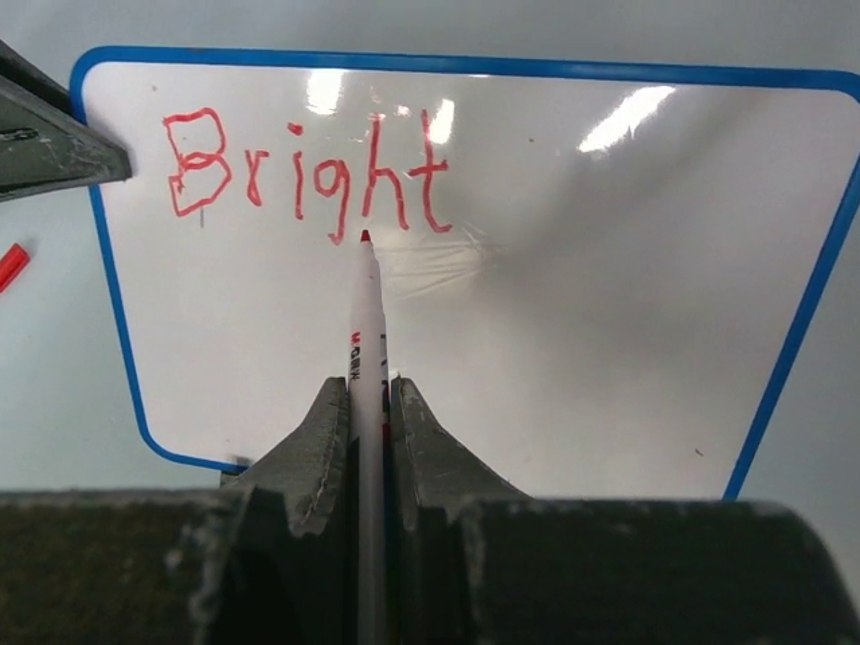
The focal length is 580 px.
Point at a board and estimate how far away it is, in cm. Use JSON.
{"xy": [602, 204], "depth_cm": 20.4}
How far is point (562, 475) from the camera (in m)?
0.26
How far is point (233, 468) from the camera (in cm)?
30.9
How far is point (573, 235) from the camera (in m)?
0.21
